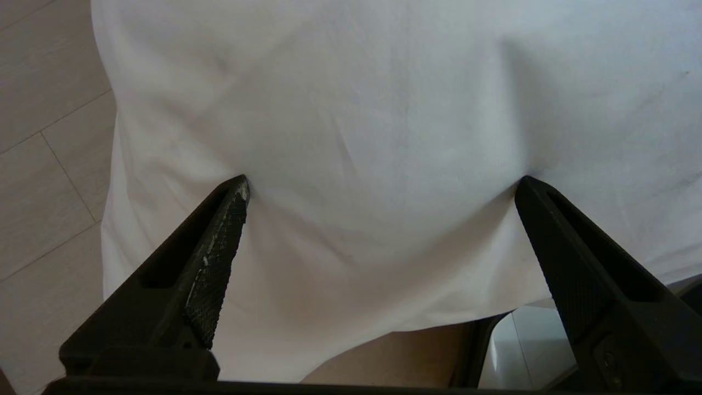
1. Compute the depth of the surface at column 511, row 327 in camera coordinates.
The surface at column 511, row 327 sits about 15.3 inches away.
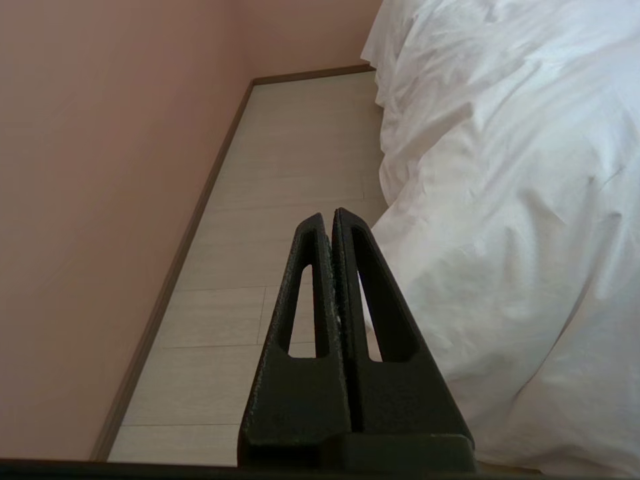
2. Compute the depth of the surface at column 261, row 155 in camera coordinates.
The surface at column 261, row 155 sits about 71.5 inches away.
